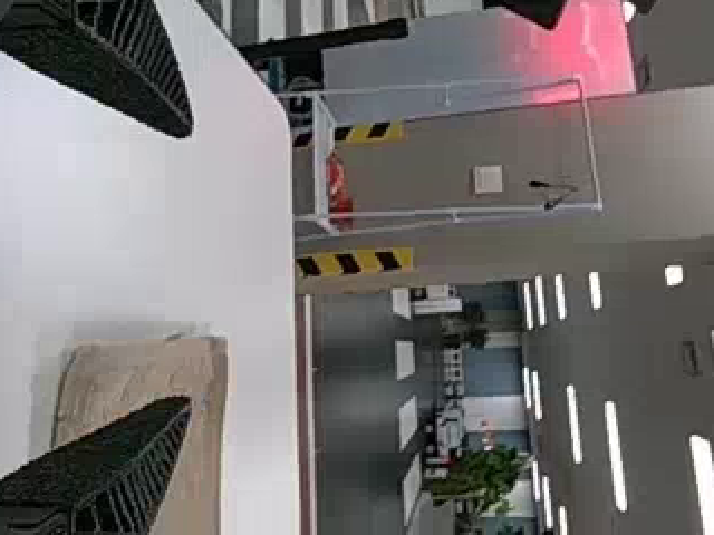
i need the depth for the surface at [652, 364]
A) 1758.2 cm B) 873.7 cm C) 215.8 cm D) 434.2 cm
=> D
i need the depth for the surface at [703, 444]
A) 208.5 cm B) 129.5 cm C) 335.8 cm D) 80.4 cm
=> C
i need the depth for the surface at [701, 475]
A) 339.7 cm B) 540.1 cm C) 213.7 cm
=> A
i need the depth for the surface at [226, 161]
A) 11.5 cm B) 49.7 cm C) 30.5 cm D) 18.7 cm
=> B
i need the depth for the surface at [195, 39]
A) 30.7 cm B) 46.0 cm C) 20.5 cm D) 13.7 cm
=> B
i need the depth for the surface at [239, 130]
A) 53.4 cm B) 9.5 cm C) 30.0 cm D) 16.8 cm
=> A
